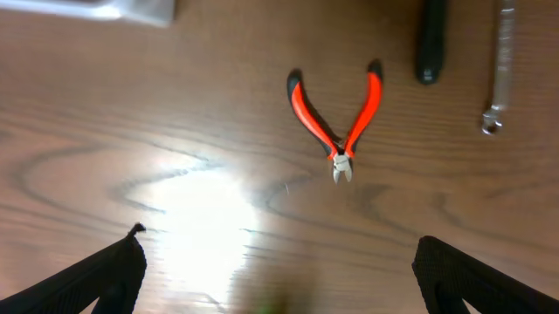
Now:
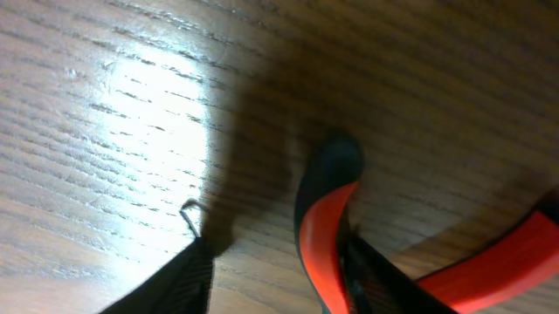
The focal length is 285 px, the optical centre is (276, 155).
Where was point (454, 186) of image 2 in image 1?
[340, 84]
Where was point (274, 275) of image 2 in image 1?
[291, 144]
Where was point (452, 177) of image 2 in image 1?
[337, 81]
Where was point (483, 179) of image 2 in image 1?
[347, 79]
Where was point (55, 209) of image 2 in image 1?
[206, 131]
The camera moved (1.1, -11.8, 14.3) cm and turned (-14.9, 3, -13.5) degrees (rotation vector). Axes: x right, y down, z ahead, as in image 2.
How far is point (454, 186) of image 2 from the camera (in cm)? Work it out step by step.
In image 1: (340, 84)
Lens distortion: small
Corrected for the turn = (340, 84) rotated by (14.9, -3, 13.5) degrees = (355, 18)
Disparity in y = 18 − 186 = -168 px
Pixels from centre = 18 − 155 = -137 px
Depth = (focal length × move down − pixels from centre × move ahead) ÷ disparity = (285 × (-11.8) − (-137) × 14.3) ÷ (-168) = (-3363 − (-1959.1)) ÷ (-168) = -1403.9 ÷ (-168) = 8.4 cm
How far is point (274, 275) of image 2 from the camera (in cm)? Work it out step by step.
In image 1: (291, 144)
Lens distortion: small
Corrected for the turn = (291, 144) rotated by (14.9, -3, 13.5) degrees = (288, 70)
Disparity in y = 70 − 275 = -205 px
Pixels from centre = 70 − 155 = -85 px
Depth = (focal length × move down − pixels from centre × move ahead) ÷ disparity = (285 × (-11.8) − (-85) × 14.3) ÷ (-205) = (-3363 − (-1215.5)) ÷ (-205) = -2147.5 ÷ (-205) = 10.5 cm
